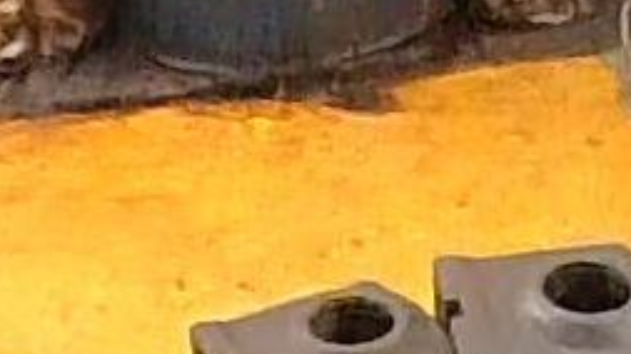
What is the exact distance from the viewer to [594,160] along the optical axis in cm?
202.5

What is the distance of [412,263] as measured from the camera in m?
1.91

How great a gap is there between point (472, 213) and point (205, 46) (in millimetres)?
764

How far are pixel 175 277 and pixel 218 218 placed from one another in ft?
0.82

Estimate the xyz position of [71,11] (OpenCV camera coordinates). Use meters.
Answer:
(-0.440, -0.299, 2.562)

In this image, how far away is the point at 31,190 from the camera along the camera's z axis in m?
2.20

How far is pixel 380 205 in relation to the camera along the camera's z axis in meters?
2.00

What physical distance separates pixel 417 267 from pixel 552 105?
19.50 inches

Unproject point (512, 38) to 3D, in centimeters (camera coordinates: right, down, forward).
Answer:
(35.4, -24.9, 254.9)

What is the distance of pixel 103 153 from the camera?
7.362ft

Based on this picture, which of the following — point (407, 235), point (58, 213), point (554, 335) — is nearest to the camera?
point (554, 335)

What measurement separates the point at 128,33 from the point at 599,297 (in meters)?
1.56

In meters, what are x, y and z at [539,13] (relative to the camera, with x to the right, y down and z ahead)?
(0.406, -0.295, 2.562)

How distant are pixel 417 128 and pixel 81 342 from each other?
694 mm

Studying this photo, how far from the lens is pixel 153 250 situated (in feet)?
6.59

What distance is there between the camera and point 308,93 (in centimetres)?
251.2

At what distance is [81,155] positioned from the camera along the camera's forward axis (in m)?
2.25

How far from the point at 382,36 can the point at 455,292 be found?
1.38m

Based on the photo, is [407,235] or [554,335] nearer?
[554,335]

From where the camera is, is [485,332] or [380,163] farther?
[380,163]

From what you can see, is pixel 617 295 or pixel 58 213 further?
pixel 58 213

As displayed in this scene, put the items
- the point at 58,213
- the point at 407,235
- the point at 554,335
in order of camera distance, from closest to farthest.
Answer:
the point at 554,335
the point at 407,235
the point at 58,213

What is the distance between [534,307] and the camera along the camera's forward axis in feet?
3.78
